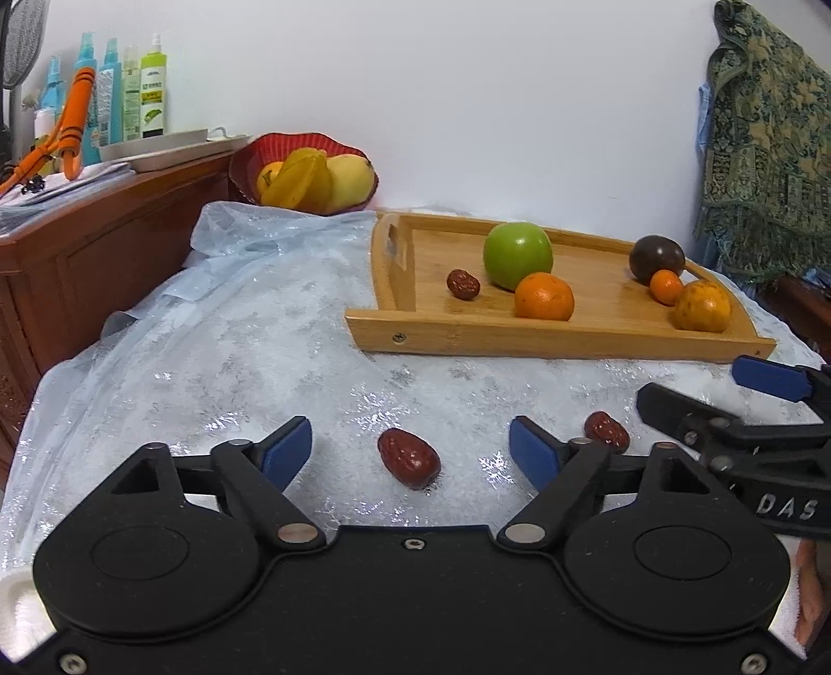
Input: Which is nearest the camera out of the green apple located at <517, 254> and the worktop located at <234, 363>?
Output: worktop
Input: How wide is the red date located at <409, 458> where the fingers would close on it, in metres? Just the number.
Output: 0.021
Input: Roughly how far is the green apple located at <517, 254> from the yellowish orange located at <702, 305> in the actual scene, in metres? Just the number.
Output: 0.163
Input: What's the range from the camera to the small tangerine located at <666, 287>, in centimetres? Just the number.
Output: 31.7
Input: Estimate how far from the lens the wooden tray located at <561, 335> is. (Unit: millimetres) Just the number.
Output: 231
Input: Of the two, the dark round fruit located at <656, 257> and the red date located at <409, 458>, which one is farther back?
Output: dark round fruit
